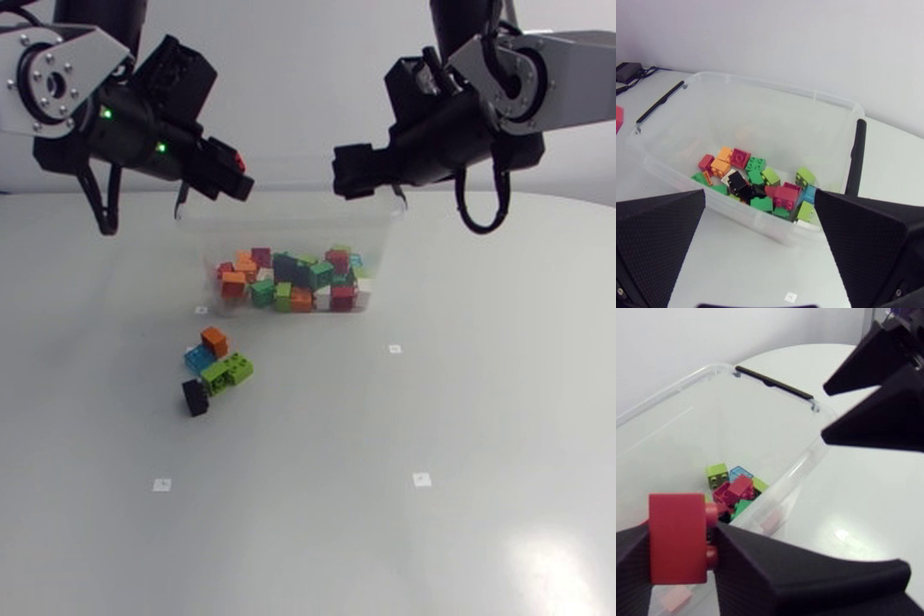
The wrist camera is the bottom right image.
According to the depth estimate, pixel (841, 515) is 0.402 m from the camera.
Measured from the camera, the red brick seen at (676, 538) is 0.087 m away.
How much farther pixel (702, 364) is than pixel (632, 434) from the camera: 0.356 m.
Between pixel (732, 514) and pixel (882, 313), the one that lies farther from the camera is pixel (882, 313).
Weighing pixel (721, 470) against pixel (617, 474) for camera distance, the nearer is pixel (617, 474).
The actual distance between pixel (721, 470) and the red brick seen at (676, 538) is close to 0.315 m.
